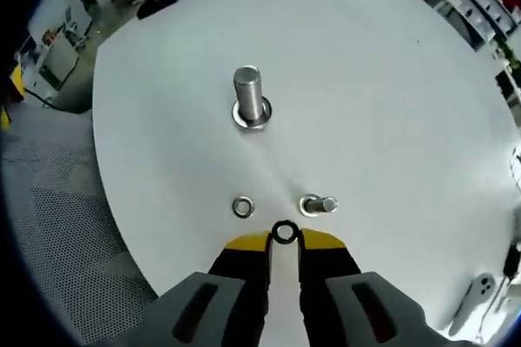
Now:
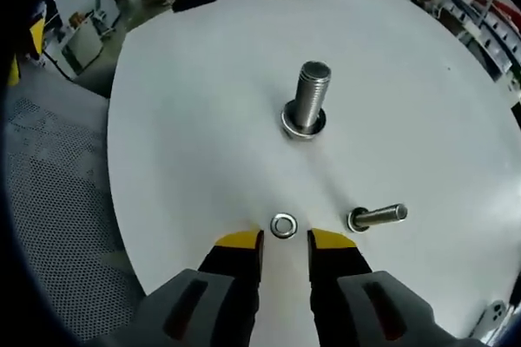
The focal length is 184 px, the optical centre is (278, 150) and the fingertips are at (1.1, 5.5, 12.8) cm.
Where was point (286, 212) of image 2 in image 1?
[245, 195]
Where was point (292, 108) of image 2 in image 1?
[238, 106]
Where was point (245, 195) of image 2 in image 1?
[211, 185]
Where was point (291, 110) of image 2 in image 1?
[238, 107]
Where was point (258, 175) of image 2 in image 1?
[219, 167]
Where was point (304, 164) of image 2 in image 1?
[257, 152]
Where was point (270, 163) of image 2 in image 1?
[228, 155]
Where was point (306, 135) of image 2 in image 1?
[255, 127]
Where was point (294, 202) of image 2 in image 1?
[252, 186]
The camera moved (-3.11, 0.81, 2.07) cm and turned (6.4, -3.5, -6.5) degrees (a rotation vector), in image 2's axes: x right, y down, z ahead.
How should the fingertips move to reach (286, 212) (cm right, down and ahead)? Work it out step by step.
Match in image 1: (245, 195)
Lens distortion: small
With the camera's turn undone = (245, 195) rotated by (-6.4, 3.5, 6.5) degrees = (249, 213)
Shift in x = 249 - 286 = -37 px
Pixels from centre = 249 - 278 = -29 px
Depth = (focal length · move right - pixels from centre · move ahead) / shift = (184 · (-3.11) - (-29) · 2.07) / (-37) = (-572.24 - (-60.03)) / (-37) = -512.21 / (-37) = 13.8 cm
Right of the camera ≈ 0.6 cm
Down from the camera ≈ 4.9 cm
From the fingertips = (right, down, depth) - fingertips = (0.6, 4.9, 13.8) - (1.1, 5.5, 12.8) = (-0.5, -0.6, 1.0) cm
Would the fingertips close on that exact spot? maybe
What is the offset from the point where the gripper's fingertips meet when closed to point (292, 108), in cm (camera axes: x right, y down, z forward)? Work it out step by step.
Match in image 1: (238, 106)
Lens distortion: small
With the camera's turn undone = (238, 106) rotated by (-6.4, 3.5, 6.5) degrees = (254, 124)
Shift in x = 254 - 292 = -38 px
Pixels from centre = 254 - 278 = -24 px
Depth = (focal length · move right - pixels from centre · move ahead) / shift = (184 · (-3.11) - (-24) · 2.07) / (-38) = (-572.24 - (-49.68)) / (-38) = -522.56 / (-38) = 13.8 cm
Right of the camera = (x - centre x) · depth / focal length = (292 - 278) · 13.8 / 184 = 1.1 cm
Down from the camera = (y - centre y) · depth / focal length = (108 - 150) · 13.8 / 184 = -3.1 cm
From the fingertips = (right, down, depth) - fingertips = (1.1, -3.1, 13.8) - (1.1, 5.5, 12.8) = (0.0, -8.6, 1.0) cm
Would the fingertips close on that exact spot? no
